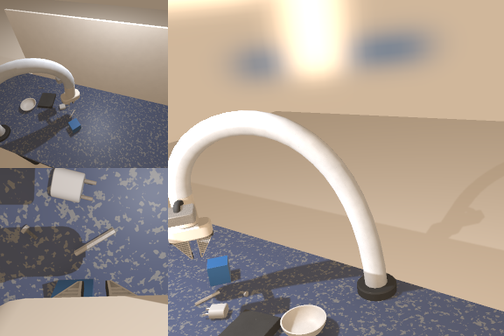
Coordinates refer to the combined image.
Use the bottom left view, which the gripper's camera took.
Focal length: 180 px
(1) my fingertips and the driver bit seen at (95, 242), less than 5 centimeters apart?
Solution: no
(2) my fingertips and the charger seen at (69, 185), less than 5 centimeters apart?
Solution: no
